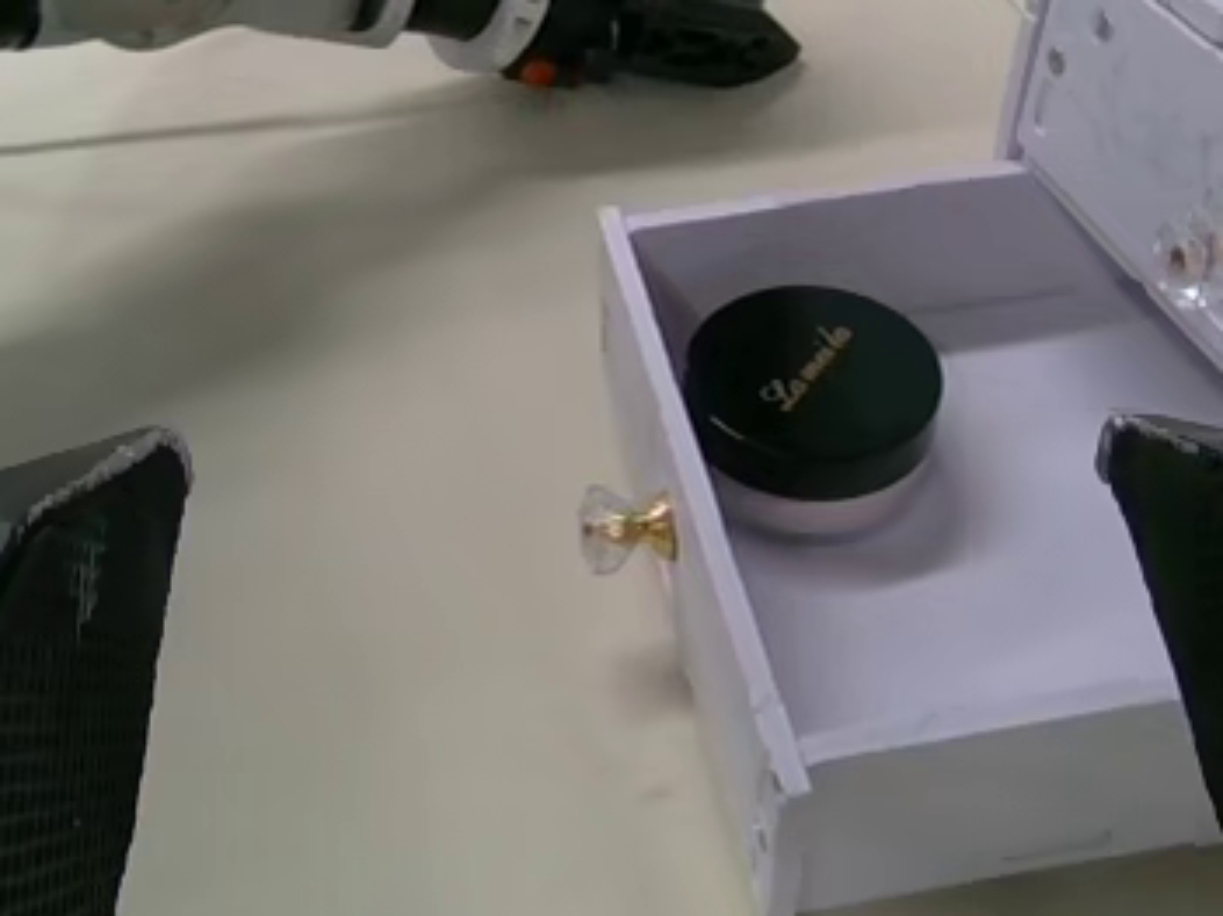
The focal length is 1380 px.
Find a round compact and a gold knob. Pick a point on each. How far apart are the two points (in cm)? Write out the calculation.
Round compact: at (810, 381), depth ≈ 29.2 cm
Gold knob: at (614, 527), depth ≈ 28.0 cm
Offset in the image plane ≈ 5.1 cm
Depth offset = 29.2 − 28.0 = 1.2 cm
Total distance = √(offset in the image plane² + depth offset²) = √(5.1² + 1.2²) = 5.2 cm
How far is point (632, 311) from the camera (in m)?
0.29
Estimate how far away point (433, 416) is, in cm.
34.9
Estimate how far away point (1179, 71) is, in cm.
25.7
